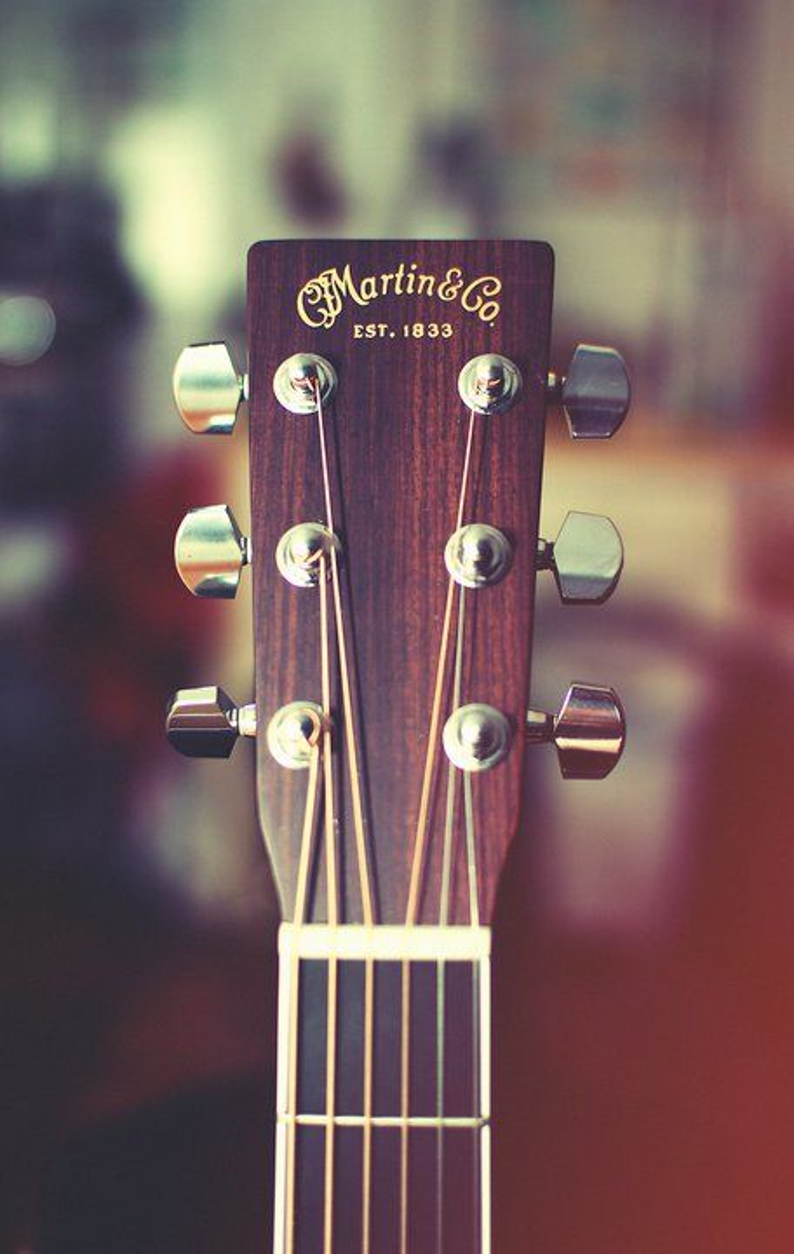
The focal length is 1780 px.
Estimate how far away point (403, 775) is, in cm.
38.6
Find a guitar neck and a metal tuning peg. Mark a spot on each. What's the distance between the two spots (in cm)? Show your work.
Guitar neck: at (390, 692), depth ~ 38.7 cm
Metal tuning peg: at (582, 732), depth ~ 39.3 cm
Difference across the image ~ 4.3 cm
Depth difference = 39.3 - 38.7 = 0.6 cm
Total distance = sqrt(difference across the image**2 + depth difference**2) = sqrt(4.3**2 + 0.6**2) = 4.3 cm
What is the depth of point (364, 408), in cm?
38.9
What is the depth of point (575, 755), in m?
0.394
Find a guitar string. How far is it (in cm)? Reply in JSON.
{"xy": [347, 685], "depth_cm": 38.7}
